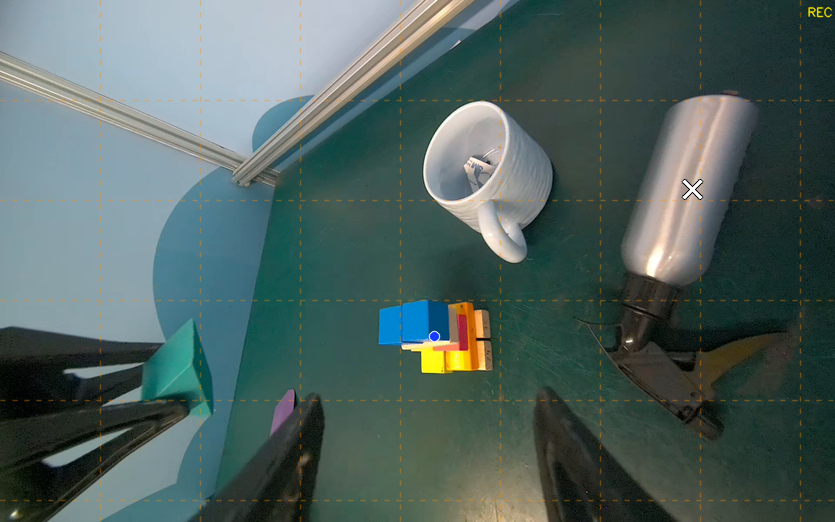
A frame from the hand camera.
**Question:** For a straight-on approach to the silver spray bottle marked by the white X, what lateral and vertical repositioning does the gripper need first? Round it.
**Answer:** Right by 17 cm / up by 3 cm

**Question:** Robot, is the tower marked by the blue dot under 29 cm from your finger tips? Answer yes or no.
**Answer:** Yes

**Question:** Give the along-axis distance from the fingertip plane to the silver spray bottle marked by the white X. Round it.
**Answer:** 11 cm

